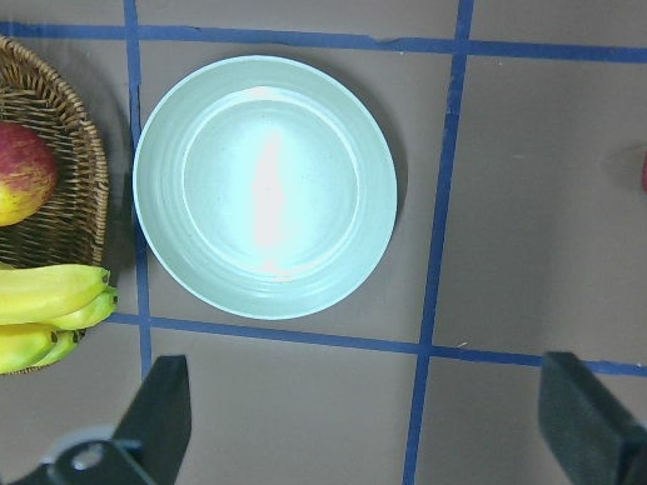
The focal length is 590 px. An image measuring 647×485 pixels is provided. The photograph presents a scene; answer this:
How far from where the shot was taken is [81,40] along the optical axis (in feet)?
1.41

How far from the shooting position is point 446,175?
43.1 cm

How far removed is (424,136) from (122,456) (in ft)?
1.17

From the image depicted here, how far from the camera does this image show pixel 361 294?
0.47 meters

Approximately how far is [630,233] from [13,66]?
467 mm

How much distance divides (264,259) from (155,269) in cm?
9.6

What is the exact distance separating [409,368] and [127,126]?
29.7 centimetres

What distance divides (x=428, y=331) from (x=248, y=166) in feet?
0.64

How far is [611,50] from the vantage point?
39.0cm

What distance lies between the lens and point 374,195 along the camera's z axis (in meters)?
0.42

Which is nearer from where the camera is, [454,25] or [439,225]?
[454,25]

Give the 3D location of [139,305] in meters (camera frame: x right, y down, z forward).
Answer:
(-0.156, 0.054, 0.499)

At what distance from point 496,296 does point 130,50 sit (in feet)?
1.10

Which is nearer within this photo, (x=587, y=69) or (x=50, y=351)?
(x=587, y=69)

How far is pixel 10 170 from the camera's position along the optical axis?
401 millimetres

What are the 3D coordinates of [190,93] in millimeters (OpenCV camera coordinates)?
(-94, -107, 413)

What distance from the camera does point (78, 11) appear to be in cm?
42.4

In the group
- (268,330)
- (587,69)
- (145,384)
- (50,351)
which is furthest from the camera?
(268,330)

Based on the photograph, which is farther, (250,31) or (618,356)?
(618,356)

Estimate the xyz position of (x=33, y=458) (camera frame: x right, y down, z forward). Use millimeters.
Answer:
(-281, 209, 570)

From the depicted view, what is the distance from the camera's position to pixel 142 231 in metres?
0.47

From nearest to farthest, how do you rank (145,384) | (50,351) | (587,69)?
1. (145,384)
2. (587,69)
3. (50,351)

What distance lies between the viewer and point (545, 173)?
16.63 inches
